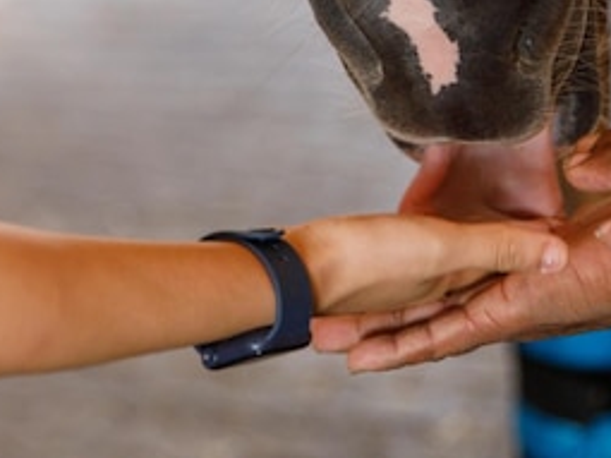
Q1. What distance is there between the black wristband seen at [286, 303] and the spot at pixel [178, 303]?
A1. 50 mm

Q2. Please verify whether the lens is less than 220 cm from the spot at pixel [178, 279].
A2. yes

